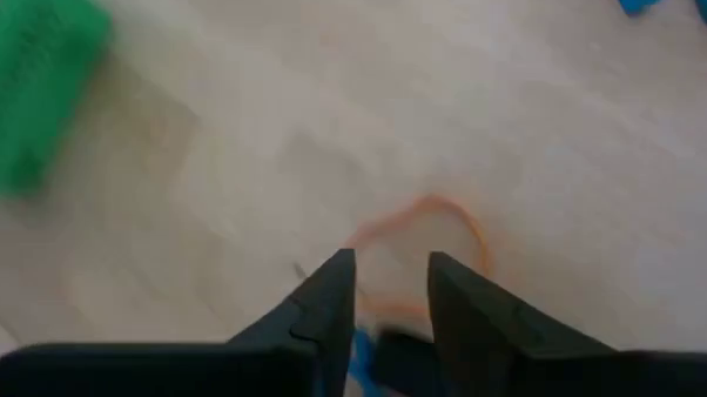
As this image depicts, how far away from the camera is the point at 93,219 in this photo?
22.9cm

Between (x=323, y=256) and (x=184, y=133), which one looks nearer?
(x=323, y=256)

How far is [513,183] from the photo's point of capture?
0.155m

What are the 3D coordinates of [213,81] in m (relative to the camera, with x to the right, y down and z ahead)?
(-0.076, -0.063, 0.205)

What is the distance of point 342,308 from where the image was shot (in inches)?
2.89

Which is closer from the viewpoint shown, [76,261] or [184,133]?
[184,133]

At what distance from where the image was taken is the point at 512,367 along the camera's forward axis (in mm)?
59

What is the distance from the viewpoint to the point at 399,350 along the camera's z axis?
0.545 feet

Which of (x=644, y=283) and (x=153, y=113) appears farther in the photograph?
(x=153, y=113)

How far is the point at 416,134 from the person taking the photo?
0.169 m

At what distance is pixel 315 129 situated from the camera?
0.185 m

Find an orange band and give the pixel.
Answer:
(439, 226)

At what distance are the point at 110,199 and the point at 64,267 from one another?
5.6cm

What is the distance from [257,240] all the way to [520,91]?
0.140 metres

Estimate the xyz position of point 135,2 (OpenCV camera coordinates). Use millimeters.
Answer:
(-129, -115, 224)

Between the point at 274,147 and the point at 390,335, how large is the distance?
106 mm

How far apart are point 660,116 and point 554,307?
8.2 cm

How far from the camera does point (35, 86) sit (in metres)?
0.207
